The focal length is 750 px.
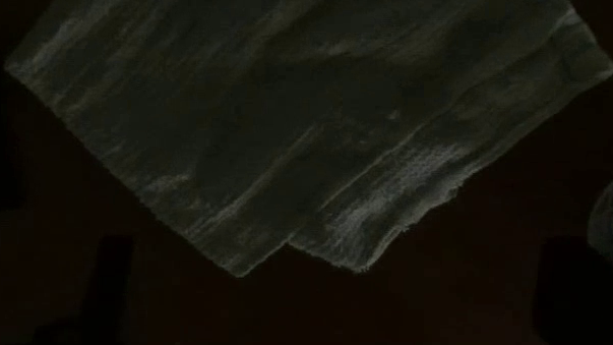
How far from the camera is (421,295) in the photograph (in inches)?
17.07

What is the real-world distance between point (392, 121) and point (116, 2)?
0.149m

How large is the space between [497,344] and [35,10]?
1.033ft

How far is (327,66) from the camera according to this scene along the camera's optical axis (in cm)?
37.2

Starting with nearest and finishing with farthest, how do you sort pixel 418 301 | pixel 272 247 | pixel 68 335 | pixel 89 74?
pixel 68 335
pixel 89 74
pixel 272 247
pixel 418 301

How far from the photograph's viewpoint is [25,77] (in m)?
0.357

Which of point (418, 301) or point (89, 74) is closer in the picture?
point (89, 74)

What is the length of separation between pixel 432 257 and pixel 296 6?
15.9 cm

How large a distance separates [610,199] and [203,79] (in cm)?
21.6

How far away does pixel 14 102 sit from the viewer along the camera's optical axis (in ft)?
1.218

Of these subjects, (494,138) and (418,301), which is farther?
(418,301)

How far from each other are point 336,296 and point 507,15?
17.6 centimetres

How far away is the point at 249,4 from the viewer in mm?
359

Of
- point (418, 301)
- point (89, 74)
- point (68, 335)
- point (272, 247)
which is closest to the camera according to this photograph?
point (68, 335)

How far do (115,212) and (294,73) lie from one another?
125 mm

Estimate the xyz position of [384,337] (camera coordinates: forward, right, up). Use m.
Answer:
(0.444, 0.044, -0.095)

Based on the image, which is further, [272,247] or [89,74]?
[272,247]

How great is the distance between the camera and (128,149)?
374 millimetres

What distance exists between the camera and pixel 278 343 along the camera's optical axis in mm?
443

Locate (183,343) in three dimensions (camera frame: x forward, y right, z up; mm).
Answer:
(439, -73, -102)

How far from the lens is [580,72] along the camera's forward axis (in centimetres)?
37.8

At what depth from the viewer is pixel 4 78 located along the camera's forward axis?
366 mm

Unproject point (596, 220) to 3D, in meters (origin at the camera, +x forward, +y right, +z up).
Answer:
(0.414, 0.148, -0.025)
